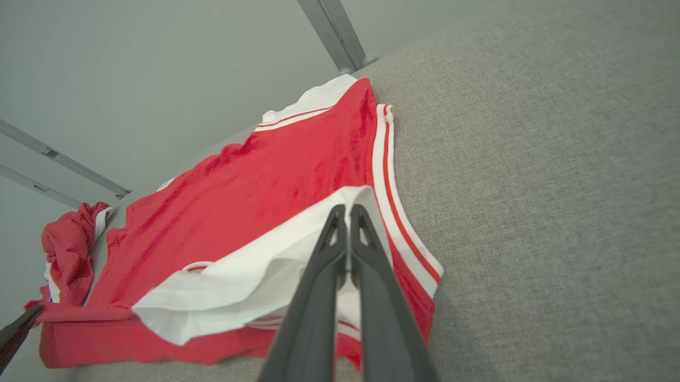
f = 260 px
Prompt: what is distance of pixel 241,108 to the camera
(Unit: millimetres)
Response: It's 683 millimetres away.

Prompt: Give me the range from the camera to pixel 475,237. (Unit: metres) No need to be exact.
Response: Somewhere near 0.14 metres.

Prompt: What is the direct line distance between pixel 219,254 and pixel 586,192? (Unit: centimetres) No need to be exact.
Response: Straight line: 25 centimetres.

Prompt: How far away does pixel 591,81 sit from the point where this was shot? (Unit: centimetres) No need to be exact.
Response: I'd estimate 16 centimetres.

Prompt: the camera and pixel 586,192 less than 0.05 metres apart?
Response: no

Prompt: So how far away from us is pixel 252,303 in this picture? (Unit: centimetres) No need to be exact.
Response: That's 12 centimetres.

